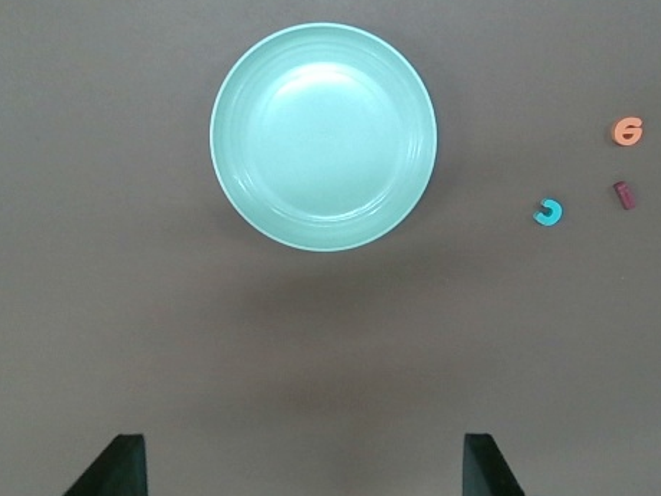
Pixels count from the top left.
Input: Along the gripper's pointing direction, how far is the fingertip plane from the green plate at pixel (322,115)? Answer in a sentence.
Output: The along-axis distance from the fingertips to the green plate at pixel (322,115) works out to 0.348 metres.
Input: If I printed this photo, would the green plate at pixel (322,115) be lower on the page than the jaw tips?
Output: No.
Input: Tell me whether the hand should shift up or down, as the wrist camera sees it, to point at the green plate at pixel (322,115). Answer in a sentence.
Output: In my own camera frame, to point at the green plate at pixel (322,115) I have to go up.
